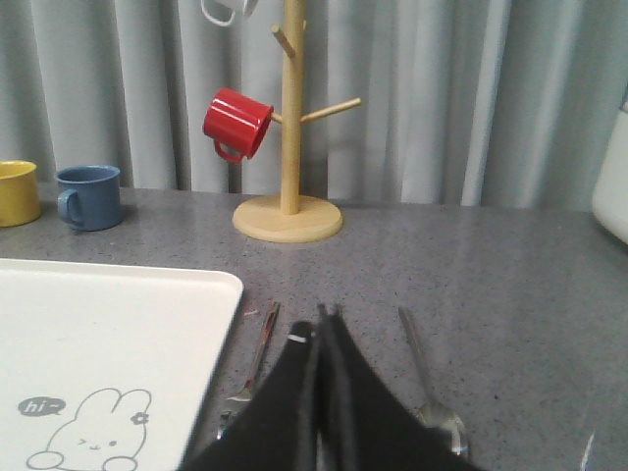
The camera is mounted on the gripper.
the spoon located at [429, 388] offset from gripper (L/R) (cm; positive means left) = -8.5
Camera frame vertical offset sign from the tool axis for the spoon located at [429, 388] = down
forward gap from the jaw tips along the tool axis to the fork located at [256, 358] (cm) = 23.1
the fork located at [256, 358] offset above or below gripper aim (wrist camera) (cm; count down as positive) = 16.9
